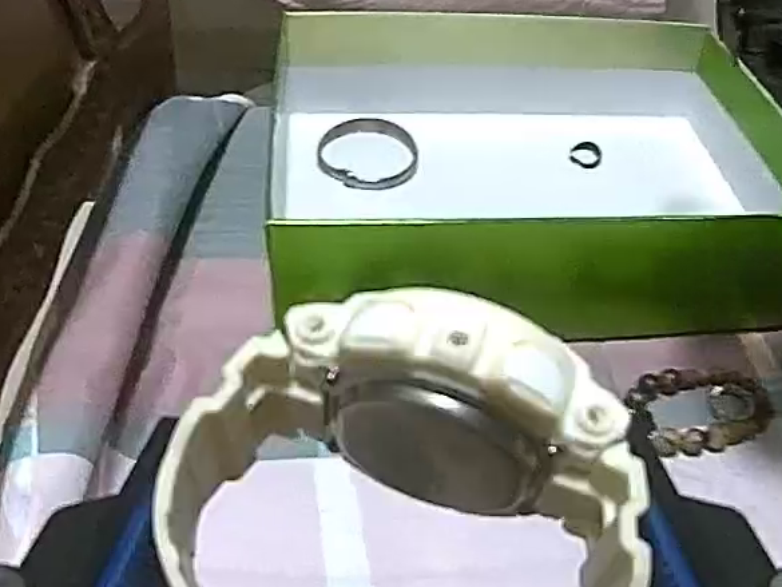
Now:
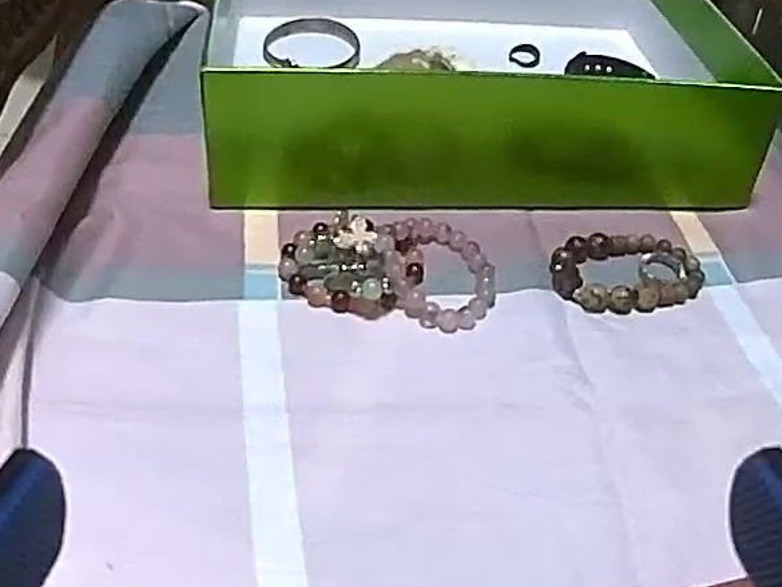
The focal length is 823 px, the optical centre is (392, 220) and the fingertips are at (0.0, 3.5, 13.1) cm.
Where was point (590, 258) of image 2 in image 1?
[661, 395]
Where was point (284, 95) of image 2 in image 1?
[347, 241]
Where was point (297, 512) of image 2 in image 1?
out of view
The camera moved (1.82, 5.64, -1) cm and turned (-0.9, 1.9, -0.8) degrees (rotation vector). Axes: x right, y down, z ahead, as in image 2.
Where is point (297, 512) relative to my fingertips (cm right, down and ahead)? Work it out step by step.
In image 1: out of view, so can't triangulate
Depth by eye ≈ 25.3 cm
Right of the camera ≈ -3.1 cm
Down from the camera ≈ 9.5 cm
Offset = (right, down, depth) - fingertips = (-3.1, 9.5, 25.3) - (0.0, 3.5, 13.1) = (-3.1, 6.0, 12.2) cm
Between the fingers? no
